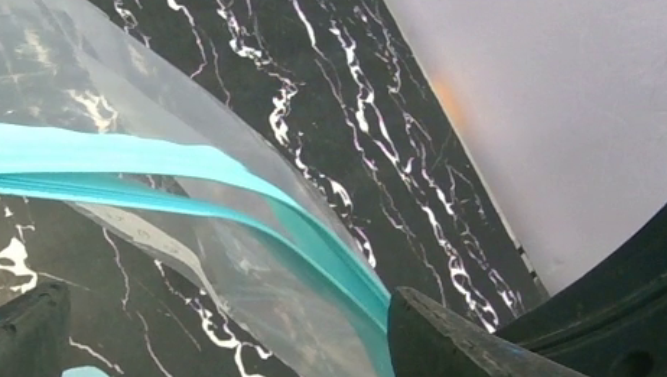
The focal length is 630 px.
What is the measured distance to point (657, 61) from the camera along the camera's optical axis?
62.5 centimetres

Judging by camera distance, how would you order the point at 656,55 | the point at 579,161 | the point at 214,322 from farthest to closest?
the point at 579,161 → the point at 656,55 → the point at 214,322

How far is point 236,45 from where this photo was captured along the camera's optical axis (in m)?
0.503

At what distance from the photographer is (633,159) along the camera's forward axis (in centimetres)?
65.9

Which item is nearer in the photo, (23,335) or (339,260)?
(23,335)

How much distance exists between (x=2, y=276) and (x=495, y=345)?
11.09 inches

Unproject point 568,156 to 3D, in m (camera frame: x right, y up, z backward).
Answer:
(0.239, 0.031, -0.693)

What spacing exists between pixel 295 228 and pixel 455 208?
1.644 ft

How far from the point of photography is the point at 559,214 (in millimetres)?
715

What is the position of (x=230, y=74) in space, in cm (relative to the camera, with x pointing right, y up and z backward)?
(-8.1, 8.8, -48.5)

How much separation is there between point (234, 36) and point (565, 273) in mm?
457

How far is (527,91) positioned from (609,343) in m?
0.572

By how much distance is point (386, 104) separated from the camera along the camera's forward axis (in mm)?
619

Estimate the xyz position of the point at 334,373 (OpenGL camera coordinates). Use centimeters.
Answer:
(0.0, -5.5, -18.5)

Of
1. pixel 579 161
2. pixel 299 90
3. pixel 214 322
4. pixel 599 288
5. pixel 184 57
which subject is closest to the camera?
pixel 599 288

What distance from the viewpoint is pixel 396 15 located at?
27.70 inches

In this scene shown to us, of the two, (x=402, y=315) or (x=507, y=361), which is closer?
(x=507, y=361)

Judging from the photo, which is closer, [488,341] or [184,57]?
[488,341]

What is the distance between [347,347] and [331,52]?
0.445 meters

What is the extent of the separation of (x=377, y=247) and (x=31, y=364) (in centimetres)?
42.3

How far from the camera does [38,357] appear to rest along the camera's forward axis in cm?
12.1

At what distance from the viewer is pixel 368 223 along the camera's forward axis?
0.534 meters

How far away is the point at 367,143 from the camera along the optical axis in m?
0.574
